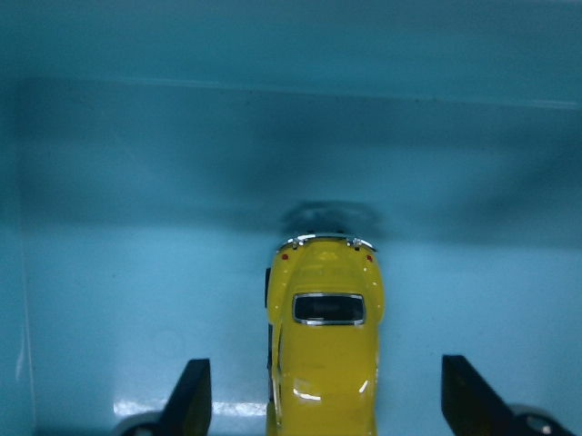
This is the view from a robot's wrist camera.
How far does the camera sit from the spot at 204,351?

about 19.1 centimeters

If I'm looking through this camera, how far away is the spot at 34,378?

about 19.3 centimeters

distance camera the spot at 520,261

about 18.3 centimeters

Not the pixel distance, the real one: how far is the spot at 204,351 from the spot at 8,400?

about 8.6 centimeters

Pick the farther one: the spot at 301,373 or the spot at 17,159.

the spot at 17,159

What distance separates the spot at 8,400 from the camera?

about 18.2 centimeters

